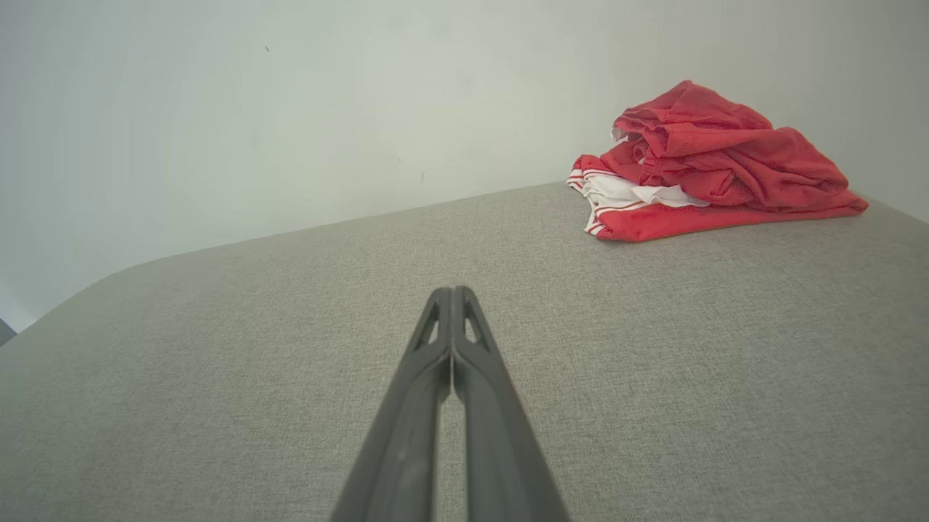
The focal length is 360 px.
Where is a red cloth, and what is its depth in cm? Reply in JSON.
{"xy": [746, 165], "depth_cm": 27.6}
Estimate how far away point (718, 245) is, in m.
0.273
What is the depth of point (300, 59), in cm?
55.2
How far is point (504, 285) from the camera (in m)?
0.284
